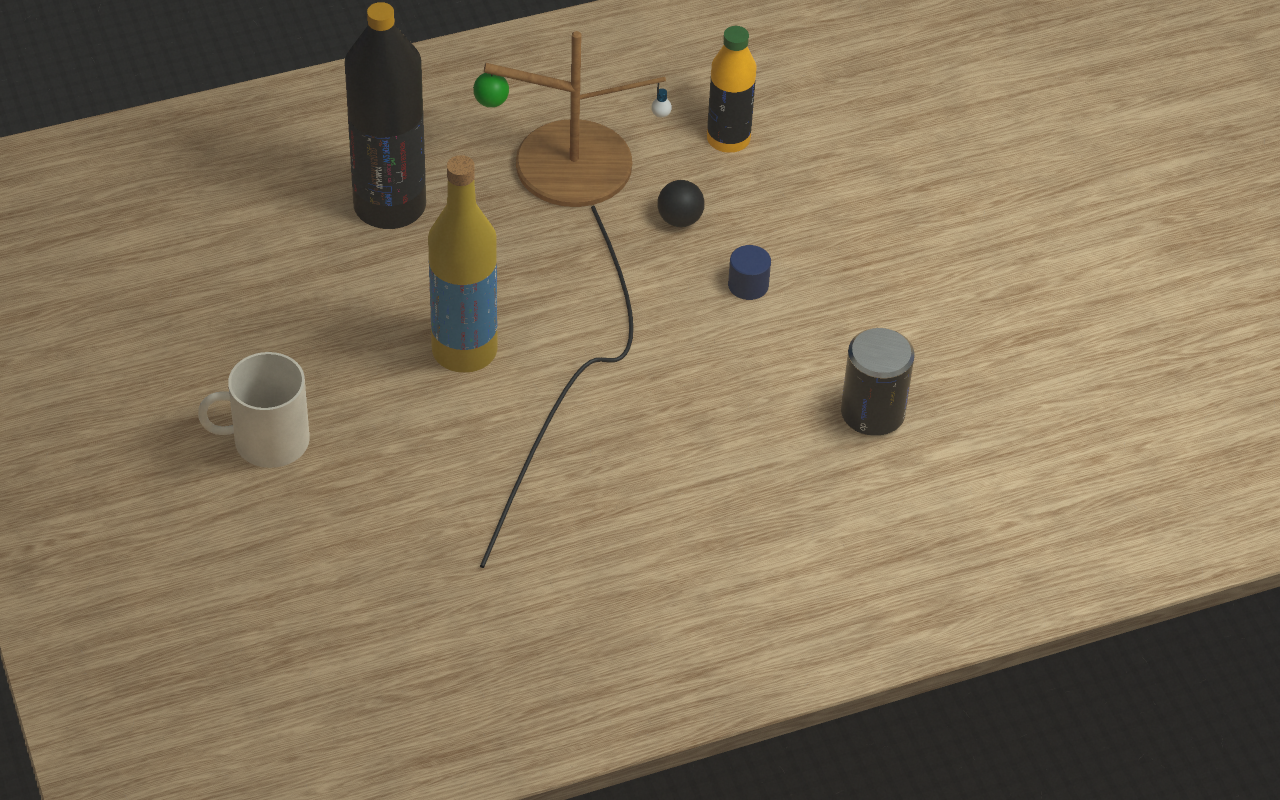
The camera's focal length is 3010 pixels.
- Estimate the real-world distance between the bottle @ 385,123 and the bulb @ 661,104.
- 0.3 m.
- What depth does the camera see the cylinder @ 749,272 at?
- 3.5 m.
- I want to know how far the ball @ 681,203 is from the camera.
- 3.6 m.
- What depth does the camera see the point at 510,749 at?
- 3.1 m.
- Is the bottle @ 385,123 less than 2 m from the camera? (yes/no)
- No.
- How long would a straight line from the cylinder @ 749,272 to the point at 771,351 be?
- 0.1 m.
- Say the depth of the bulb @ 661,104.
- 3.6 m.
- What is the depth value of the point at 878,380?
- 3.3 m.
